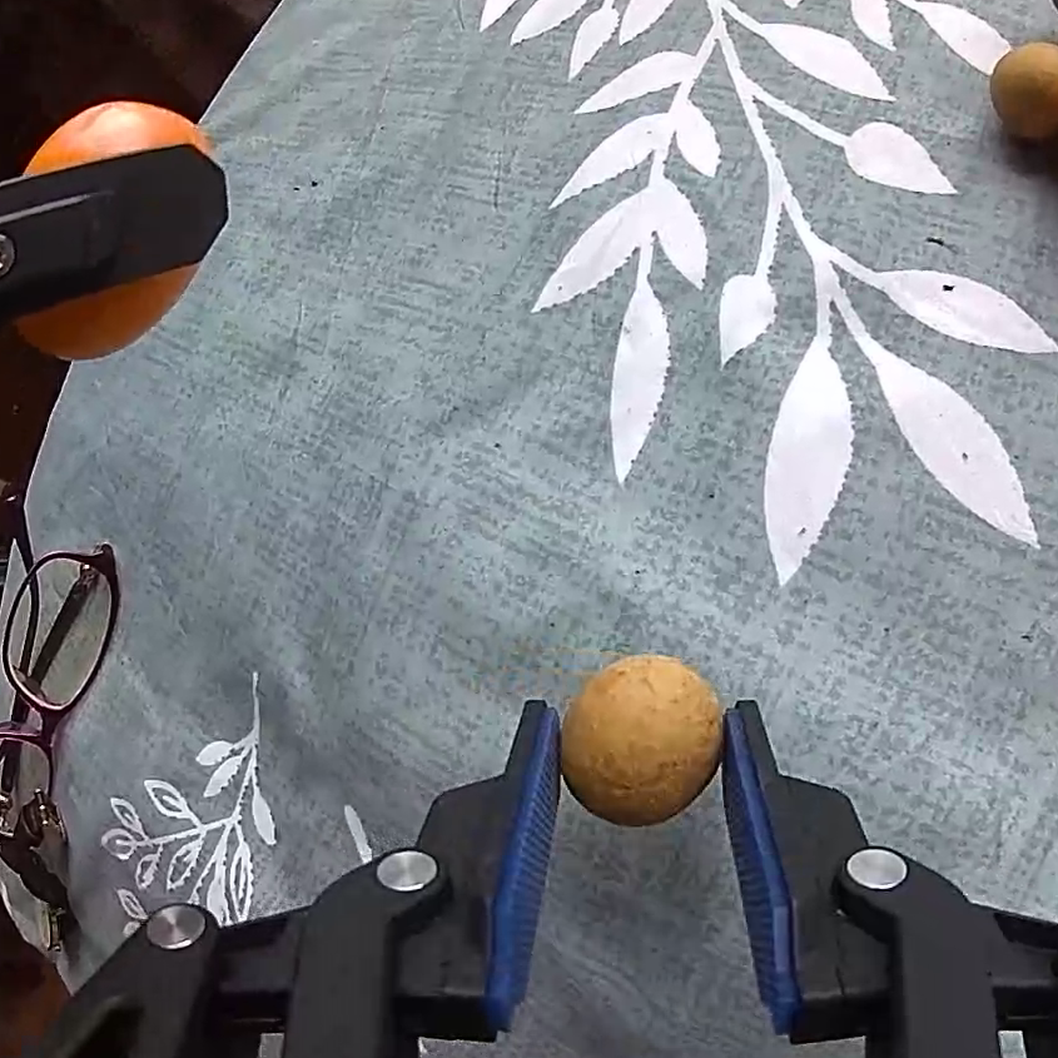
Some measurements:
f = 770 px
Q: Please tell me the depth of the small greenish-brown fruit at [639, 739] as seen from the camera. Measure in centimetres. Roughly is fine. Just the number.
A: 11
Q: With the gripper opened to 5 cm, will the small greenish-brown fruit at [639, 739] fit between the fingers?
A: Yes.
